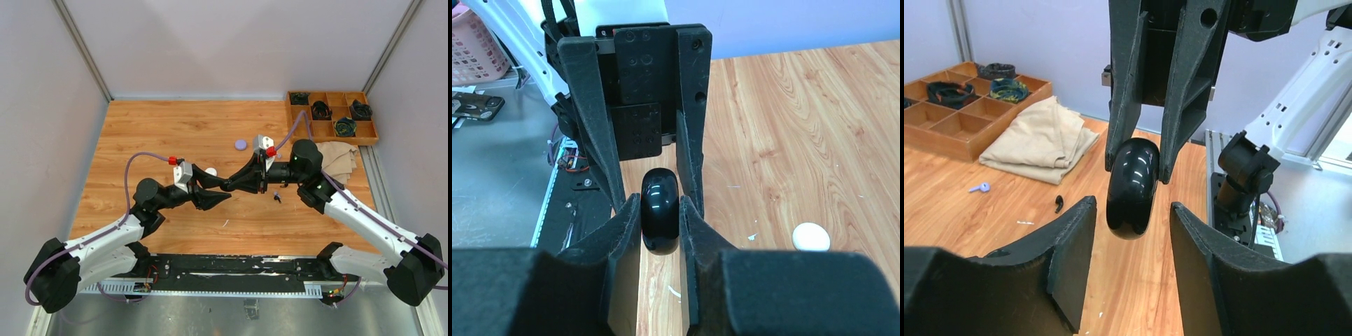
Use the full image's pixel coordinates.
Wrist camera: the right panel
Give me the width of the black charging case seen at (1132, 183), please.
20 millimeters.
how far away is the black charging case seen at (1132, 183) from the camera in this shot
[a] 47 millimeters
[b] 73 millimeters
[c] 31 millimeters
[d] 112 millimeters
[d]
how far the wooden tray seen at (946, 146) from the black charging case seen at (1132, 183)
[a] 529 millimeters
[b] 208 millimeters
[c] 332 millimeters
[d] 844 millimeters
[a]
